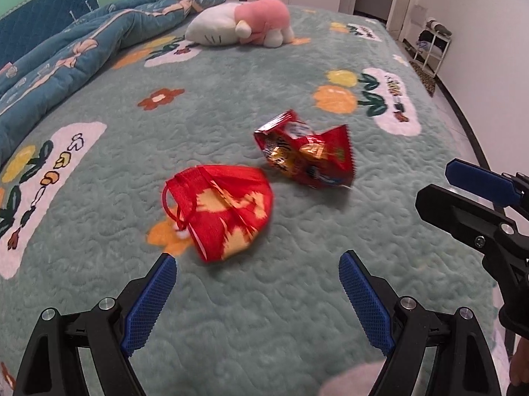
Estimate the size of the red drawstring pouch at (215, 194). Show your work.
Physical size ≈ 8.2 cm
Opposite edges: (201, 165), (243, 250)
Size in pixels = √((243 − 201)² + (250 − 165)²) = 95 px
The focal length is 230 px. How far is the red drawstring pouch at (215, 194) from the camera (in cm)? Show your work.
Depth = focal length × physical size ÷ size in pixels = 230 × 8.2 ÷ 95 = 19.9 cm
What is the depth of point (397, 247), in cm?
20.9
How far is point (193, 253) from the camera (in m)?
0.21
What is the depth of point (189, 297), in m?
0.19
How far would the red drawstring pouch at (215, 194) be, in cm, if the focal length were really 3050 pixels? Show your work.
Depth = focal length × physical size ÷ size in pixels = 3050 × 8.2 ÷ 95 = 263.3 cm
